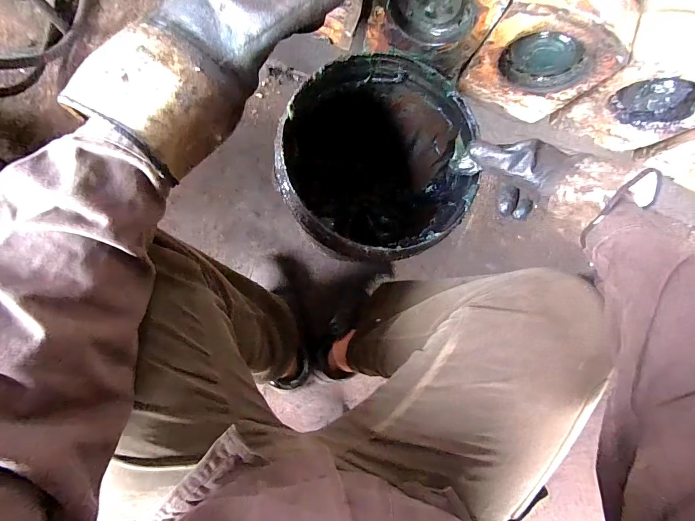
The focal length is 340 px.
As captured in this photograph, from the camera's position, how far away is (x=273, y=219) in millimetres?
789

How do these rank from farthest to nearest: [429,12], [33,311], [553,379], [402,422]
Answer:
[429,12], [402,422], [553,379], [33,311]

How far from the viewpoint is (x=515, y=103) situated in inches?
20.91

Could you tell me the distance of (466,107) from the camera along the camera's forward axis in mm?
511

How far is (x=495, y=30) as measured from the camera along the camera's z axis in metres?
0.420

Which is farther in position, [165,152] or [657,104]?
[657,104]

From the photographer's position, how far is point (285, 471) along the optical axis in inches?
12.88

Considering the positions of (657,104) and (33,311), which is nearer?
(33,311)

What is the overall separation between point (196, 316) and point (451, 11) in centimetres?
47.4

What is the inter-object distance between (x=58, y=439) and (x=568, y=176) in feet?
1.698

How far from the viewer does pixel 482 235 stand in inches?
34.61

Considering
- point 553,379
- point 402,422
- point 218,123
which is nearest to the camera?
point 218,123

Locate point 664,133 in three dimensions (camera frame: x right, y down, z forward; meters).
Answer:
(0.467, -0.187, 0.505)

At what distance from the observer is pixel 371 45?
51.0 cm

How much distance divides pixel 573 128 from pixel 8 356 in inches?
28.48

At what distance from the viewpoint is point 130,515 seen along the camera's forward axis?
0.318m

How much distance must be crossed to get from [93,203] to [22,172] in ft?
0.150

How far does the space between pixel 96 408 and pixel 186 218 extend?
0.583 metres

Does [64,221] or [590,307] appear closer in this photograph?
[64,221]

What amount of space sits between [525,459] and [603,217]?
26.6 cm

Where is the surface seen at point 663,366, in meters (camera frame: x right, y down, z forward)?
(0.258, 0.086, 0.280)

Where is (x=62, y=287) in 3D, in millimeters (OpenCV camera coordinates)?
(-184, 17, 222)

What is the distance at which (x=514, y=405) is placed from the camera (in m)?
0.336
